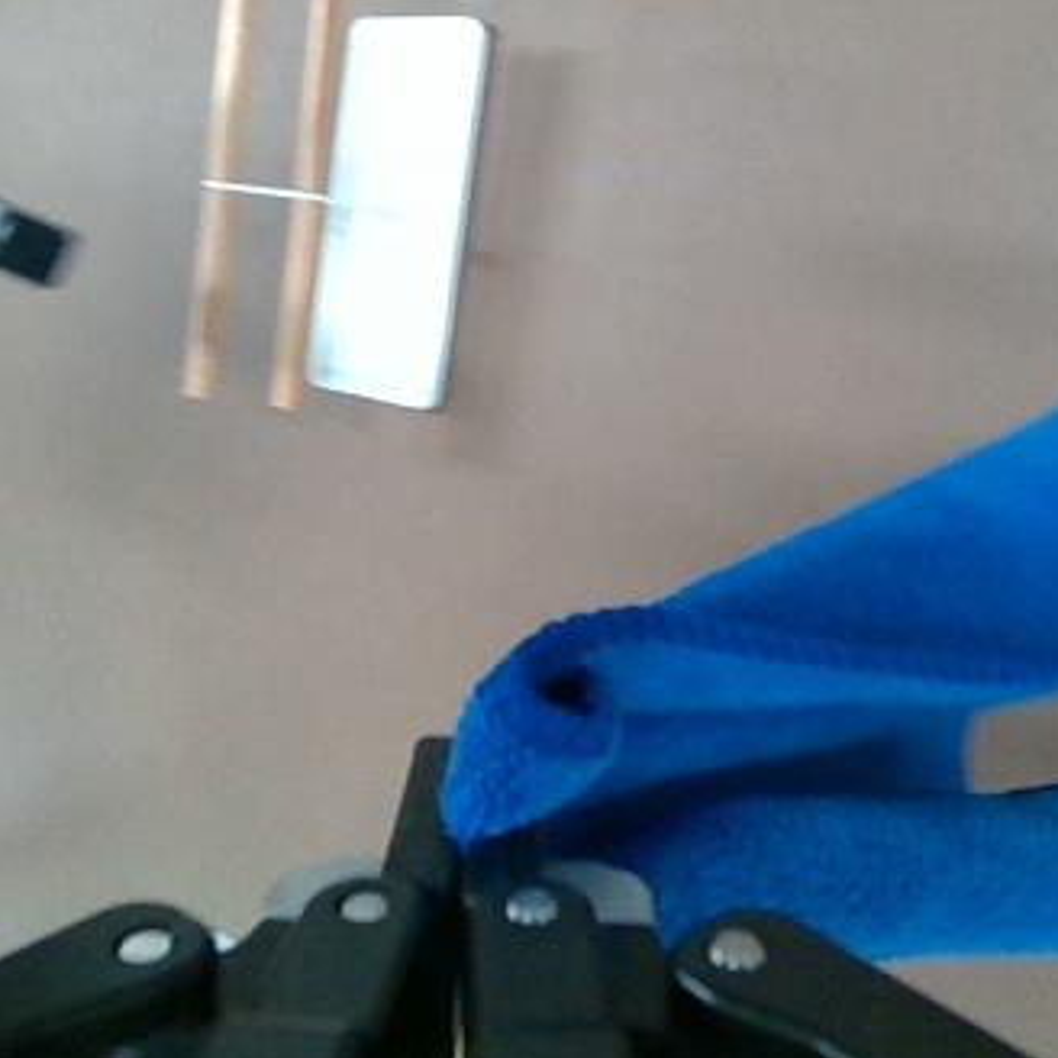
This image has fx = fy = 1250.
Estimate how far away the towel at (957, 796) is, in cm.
16.1
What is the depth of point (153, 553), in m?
0.937
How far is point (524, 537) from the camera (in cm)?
74.0
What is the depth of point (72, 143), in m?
1.012
